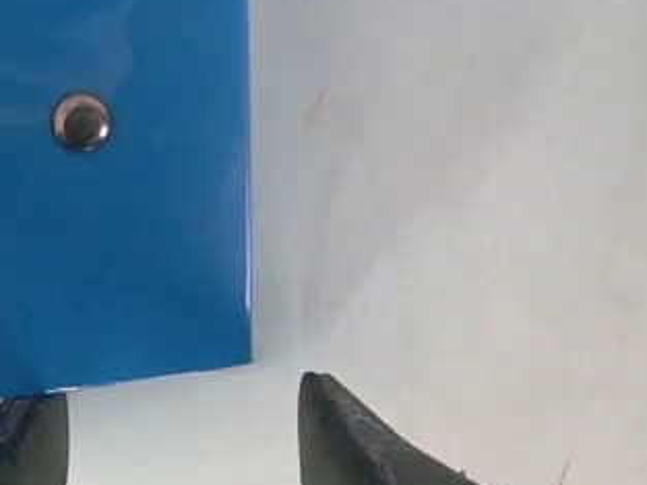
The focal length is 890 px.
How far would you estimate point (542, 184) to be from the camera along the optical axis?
16.6 centimetres

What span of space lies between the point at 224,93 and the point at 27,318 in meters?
0.045

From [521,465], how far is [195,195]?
9.7 centimetres

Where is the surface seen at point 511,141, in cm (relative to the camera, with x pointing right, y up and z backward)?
(3.1, 1.7, -16.1)

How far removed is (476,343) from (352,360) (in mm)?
25

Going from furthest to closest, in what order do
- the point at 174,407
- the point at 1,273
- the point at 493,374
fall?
the point at 493,374 > the point at 174,407 > the point at 1,273

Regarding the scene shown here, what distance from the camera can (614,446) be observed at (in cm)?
19.5

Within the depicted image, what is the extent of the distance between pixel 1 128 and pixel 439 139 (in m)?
0.073

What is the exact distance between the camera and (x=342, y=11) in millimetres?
142

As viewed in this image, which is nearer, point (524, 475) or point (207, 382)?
point (207, 382)

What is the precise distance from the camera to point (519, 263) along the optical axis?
0.170m

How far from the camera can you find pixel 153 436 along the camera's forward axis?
6.13 inches

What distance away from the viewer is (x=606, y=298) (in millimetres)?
180

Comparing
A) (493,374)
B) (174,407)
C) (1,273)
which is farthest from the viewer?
(493,374)

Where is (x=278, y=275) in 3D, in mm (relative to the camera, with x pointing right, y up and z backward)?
(-8, -6, -153)

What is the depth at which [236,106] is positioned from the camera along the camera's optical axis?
13.5cm

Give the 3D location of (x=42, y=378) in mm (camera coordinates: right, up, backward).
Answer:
(-43, -21, -129)

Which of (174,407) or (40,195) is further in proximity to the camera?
(174,407)

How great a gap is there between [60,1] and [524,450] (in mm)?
126

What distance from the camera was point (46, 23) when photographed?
0.122 meters

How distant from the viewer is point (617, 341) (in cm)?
18.4

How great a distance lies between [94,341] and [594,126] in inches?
3.74

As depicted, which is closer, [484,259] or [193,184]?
[193,184]
